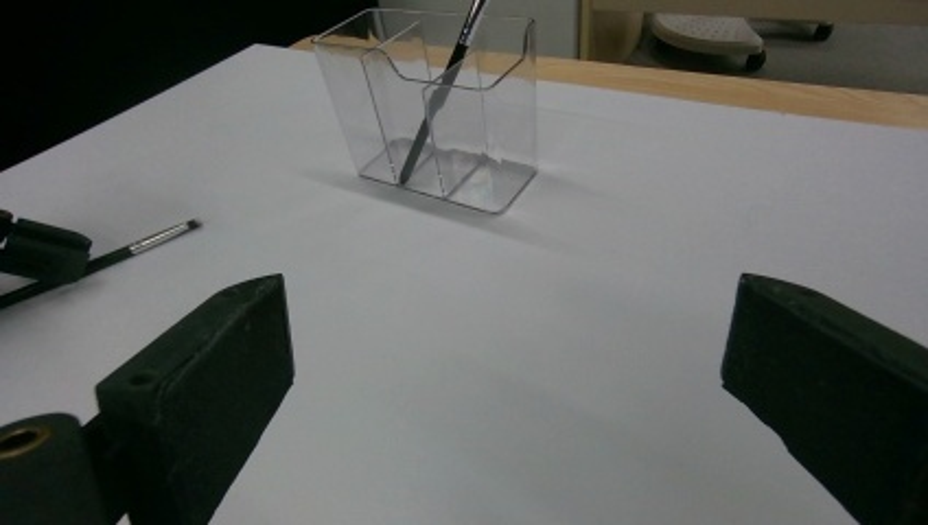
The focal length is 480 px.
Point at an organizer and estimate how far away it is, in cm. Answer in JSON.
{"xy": [469, 103], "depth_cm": 25.4}
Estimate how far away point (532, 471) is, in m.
0.19
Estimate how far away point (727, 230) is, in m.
0.27
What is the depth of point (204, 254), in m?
0.32
